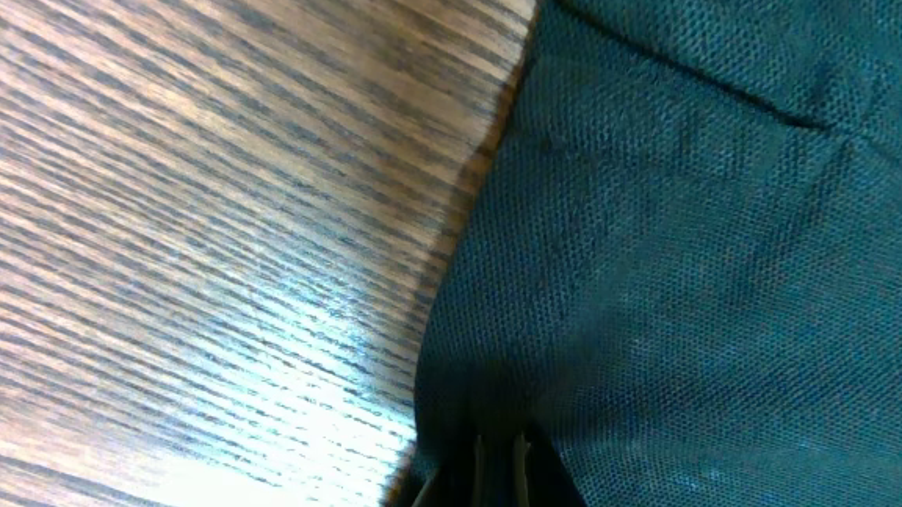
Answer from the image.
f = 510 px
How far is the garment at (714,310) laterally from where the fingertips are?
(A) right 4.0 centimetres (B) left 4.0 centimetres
A
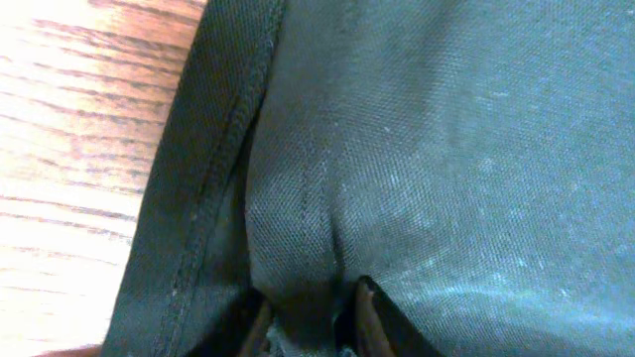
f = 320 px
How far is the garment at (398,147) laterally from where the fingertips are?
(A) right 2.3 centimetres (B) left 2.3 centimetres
A
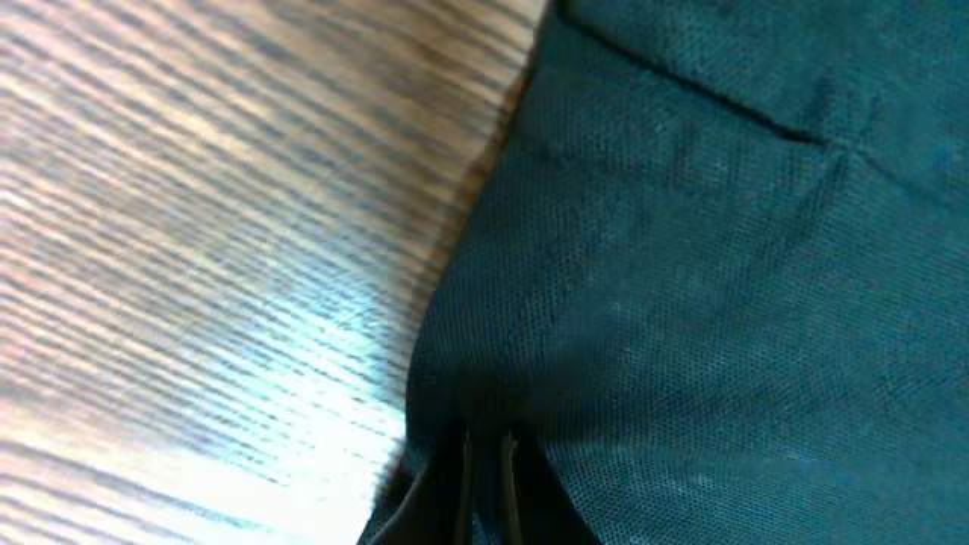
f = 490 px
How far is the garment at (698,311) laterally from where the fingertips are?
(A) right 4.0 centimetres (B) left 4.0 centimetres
A
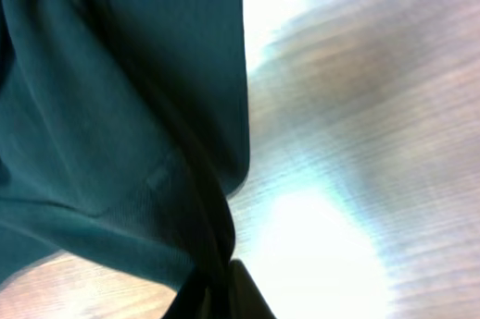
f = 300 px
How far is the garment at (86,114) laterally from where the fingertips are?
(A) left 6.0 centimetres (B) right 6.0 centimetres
A
